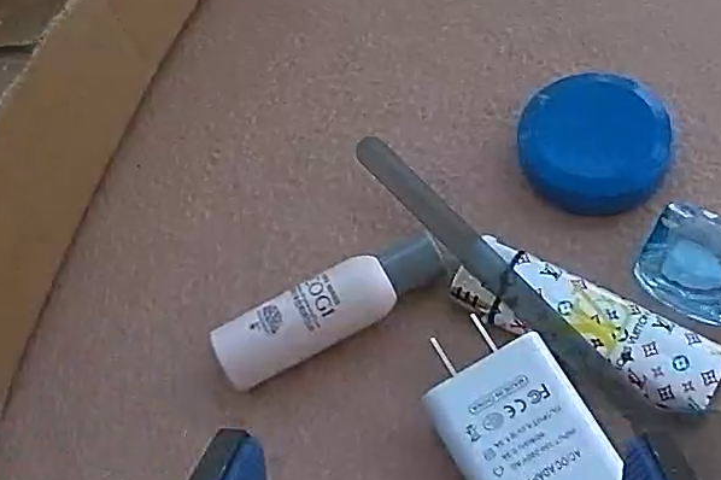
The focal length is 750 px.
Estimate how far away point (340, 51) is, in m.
0.29
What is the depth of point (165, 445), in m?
0.22
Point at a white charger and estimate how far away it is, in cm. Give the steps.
Pixel: (514, 423)
Edge pixels: (456, 462), (574, 389)
Apparent size = sqrt((574 - 456)^2 + (462 - 389)^2) = 139 px
Actual size ≈ 3.4 cm
Distance = focal length * actual size / apparent size = 750 * 3.4 / 139 = 18.3 cm
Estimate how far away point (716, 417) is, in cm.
18.4
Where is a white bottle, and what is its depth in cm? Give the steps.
Pixel: (347, 298)
Edge pixels: (219, 364), (438, 249)
Apparent size = sqrt((438 - 219)^2 + (364 - 249)^2) = 247 px
Actual size ≈ 7.2 cm
Distance = focal length * actual size / apparent size = 750 * 7.2 / 247 = 21.9 cm
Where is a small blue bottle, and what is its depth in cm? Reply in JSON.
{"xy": [702, 265], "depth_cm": 20.2}
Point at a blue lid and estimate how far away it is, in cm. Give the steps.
Pixel: (595, 135)
Edge pixels: (516, 144), (672, 144)
Apparent size = 672 - 516 = 156 px
Actual size ≈ 4.9 cm
Distance = focal length * actual size / apparent size = 750 * 4.9 / 156 = 23.6 cm
